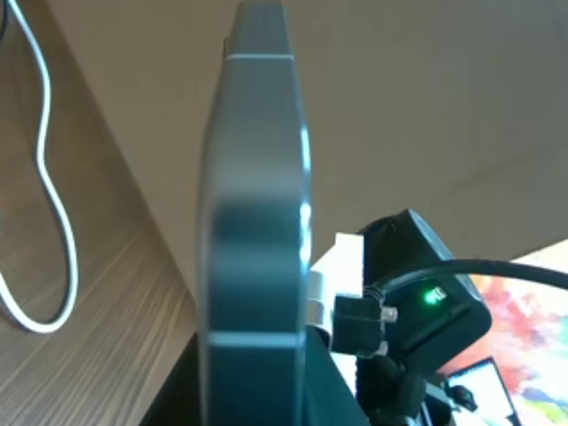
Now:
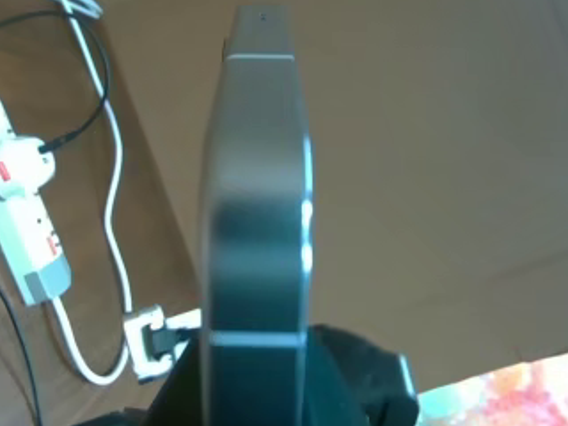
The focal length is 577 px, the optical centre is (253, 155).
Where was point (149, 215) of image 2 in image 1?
[90, 151]
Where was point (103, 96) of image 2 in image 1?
[18, 24]
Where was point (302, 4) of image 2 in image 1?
out of view
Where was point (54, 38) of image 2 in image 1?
out of view
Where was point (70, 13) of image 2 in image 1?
out of view
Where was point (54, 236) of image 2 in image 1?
out of view
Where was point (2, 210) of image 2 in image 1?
out of view
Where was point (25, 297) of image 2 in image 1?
out of view
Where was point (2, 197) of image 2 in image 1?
out of view
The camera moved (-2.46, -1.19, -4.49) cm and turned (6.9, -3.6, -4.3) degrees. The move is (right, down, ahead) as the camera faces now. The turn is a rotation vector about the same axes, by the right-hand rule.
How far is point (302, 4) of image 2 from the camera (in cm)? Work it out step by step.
In image 1: out of view, so can't triangulate
Depth by eye ≈ 86.4 cm
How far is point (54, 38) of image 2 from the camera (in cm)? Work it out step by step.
In image 1: out of view, so can't triangulate
Depth by eye ≈ 75.4 cm
